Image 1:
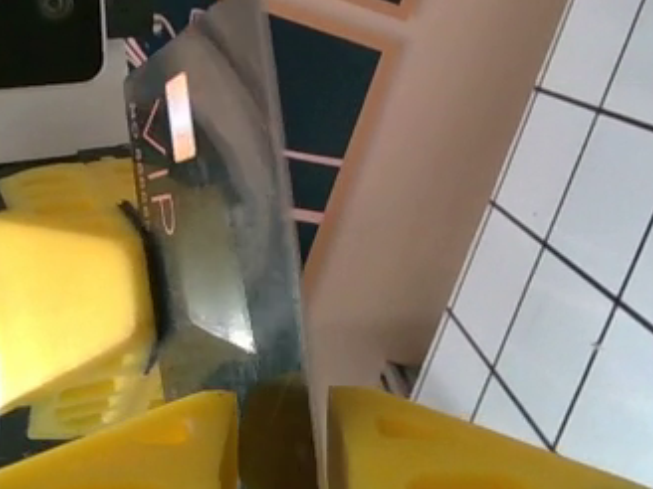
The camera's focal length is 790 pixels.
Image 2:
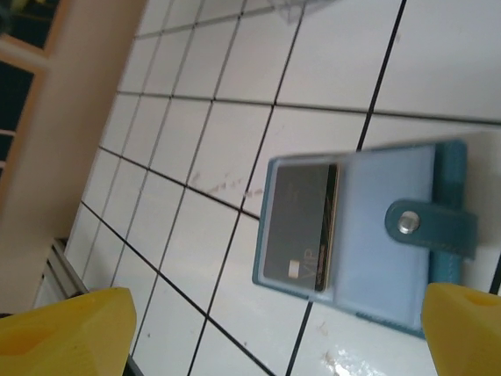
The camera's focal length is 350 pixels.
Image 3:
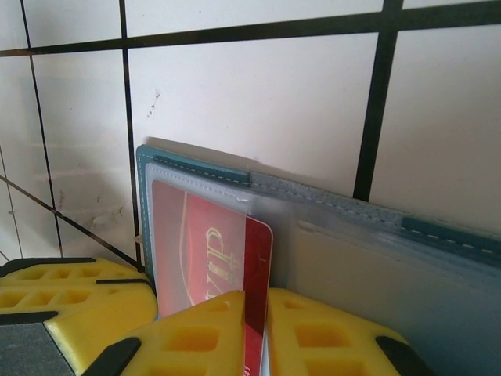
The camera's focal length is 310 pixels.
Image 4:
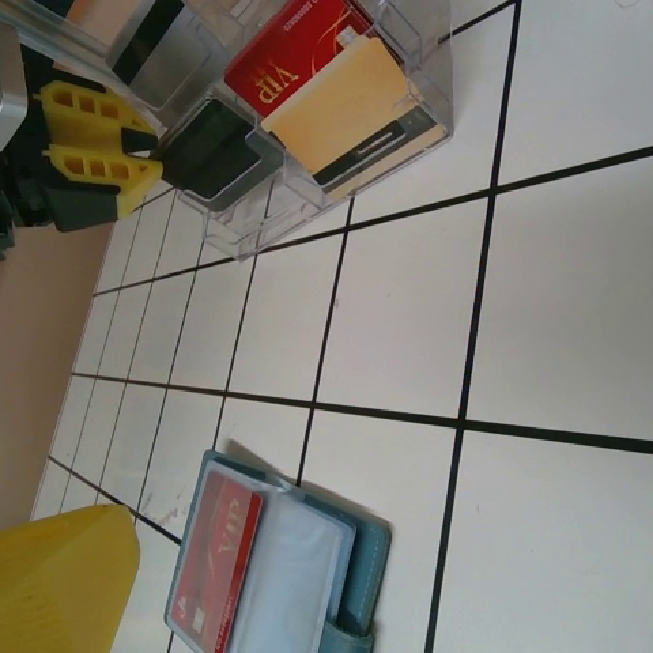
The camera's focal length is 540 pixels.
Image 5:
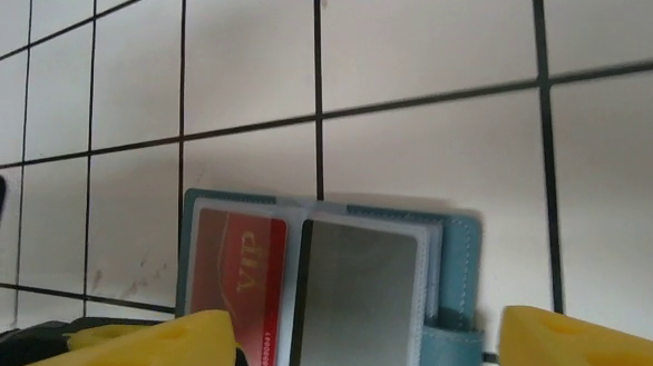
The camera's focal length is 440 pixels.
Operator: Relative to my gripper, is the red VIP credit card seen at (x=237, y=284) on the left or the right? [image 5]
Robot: Left
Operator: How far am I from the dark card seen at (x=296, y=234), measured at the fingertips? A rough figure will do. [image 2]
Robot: About 15 cm
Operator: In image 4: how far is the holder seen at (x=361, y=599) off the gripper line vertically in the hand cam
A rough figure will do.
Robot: Down by 12 cm
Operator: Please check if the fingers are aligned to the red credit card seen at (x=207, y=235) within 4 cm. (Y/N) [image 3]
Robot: Y
